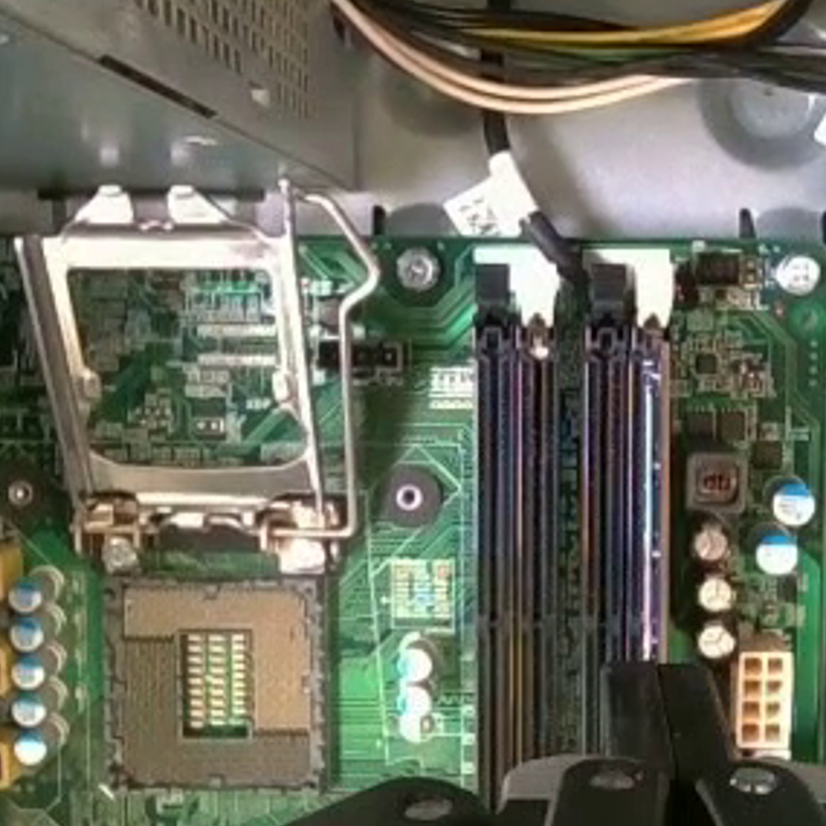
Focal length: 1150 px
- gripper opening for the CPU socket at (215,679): 0.040 m
